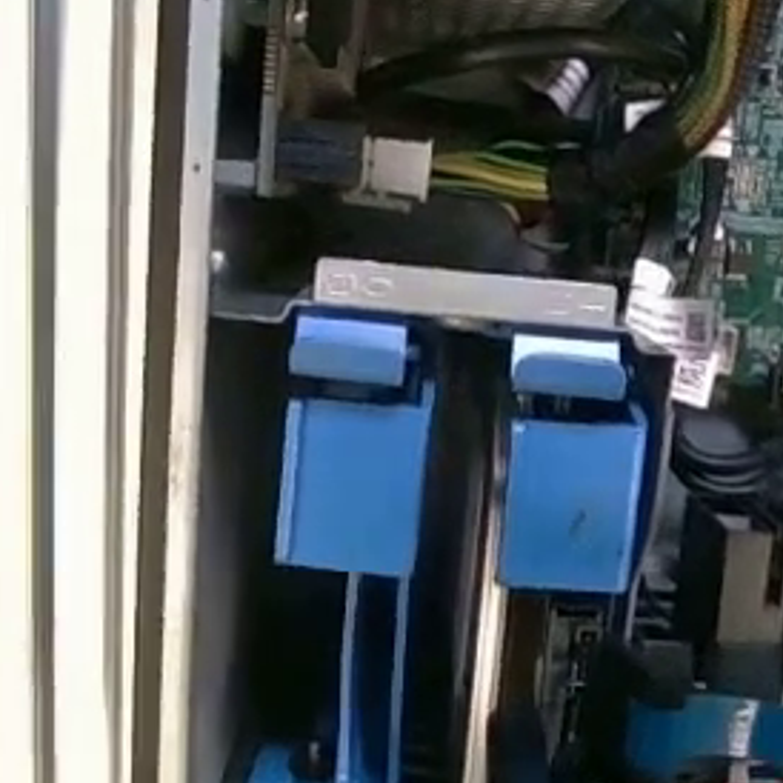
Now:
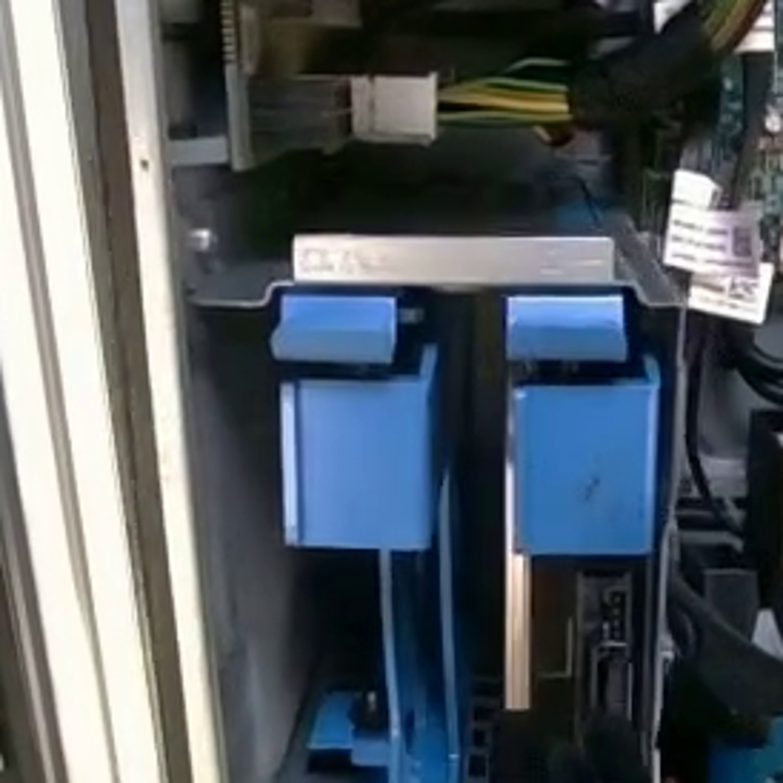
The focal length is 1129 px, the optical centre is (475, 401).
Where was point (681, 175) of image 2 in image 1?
[640, 263]
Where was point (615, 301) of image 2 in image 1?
[612, 347]
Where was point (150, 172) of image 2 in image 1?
[200, 176]
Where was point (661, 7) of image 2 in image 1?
[632, 109]
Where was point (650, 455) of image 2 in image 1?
[633, 496]
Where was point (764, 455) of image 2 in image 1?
[702, 535]
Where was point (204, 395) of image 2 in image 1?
[213, 404]
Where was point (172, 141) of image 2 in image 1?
[216, 155]
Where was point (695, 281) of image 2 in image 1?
hidden
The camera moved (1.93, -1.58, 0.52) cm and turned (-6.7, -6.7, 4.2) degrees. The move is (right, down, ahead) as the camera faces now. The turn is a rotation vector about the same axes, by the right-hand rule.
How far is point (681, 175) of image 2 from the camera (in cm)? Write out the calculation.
In image 1: (640, 263)
Lens distortion: small
Corrected for the turn = (640, 263) rotated by (6.7, 6.7, -4.2) degrees = (767, 104)
Shift in x = 767 − 681 = 86 px
Pixels from centre = 767 − 475 = 292 px
Depth = (focal length × move right − pixels from centre × move ahead) ÷ shift = (1129 × 1.93 − 292 × 0.52) ÷ 86 = (2178.97 − 151.84) ÷ 86 = 2027.13 ÷ 86 = 23.6 cm
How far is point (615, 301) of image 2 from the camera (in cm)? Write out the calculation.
In image 1: (612, 347)
Lens distortion: small
Corrected for the turn = (612, 347) rotated by (6.7, 6.7, -4.2) degrees = (742, 195)
Shift in x = 742 − 615 = 127 px
Pixels from centre = 742 − 475 = 267 px
Depth = (focal length × move right − pixels from centre × move ahead) ÷ shift = (1129 × 1.93 − 267 × 0.52) ÷ 127 = (2178.97 − 138.84) ÷ 127 = 2040.13 ÷ 127 = 16.1 cm
